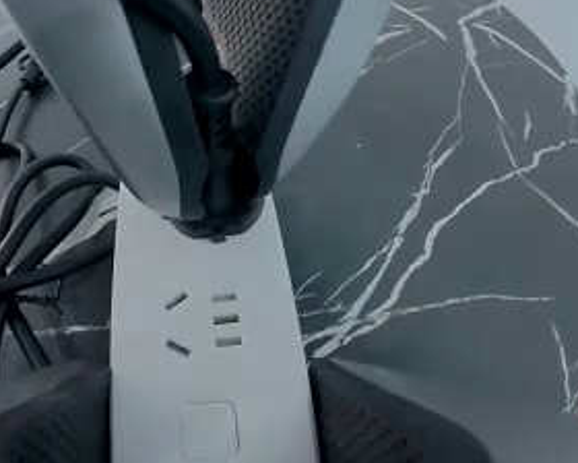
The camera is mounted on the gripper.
<question>Determine whether the empty socket at (201, 327) is positioned farther from the camera than the spot at (118, 139).</question>
<answer>Yes.</answer>
<question>What's the camera's distance to the switch at (209, 430), in centimetres?</question>
<answer>Around 7.5 cm.</answer>
<question>Please report the distance between the lens and the spot at (285, 79). Give it in centimetres.</question>
<answer>I'd say 6.4 cm.</answer>
<question>How far off is the spot at (479, 137) from whoever took this picture, in centimetres?</question>
<answer>Looks like 17.6 cm.</answer>
<question>What distance is the spot at (438, 143) from the camera at, in centimetres?</question>
<answer>I'd say 16.8 cm.</answer>
<question>Please compute the straight-line distance between the switch at (209, 430) and the empty socket at (201, 327). Give it in centimetres.</question>
<answer>2.9 cm or so.</answer>
<question>how far is it the spot at (304, 98) to the spot at (221, 391)
Give it in centimetres.</question>
<answer>7.9 cm or so.</answer>
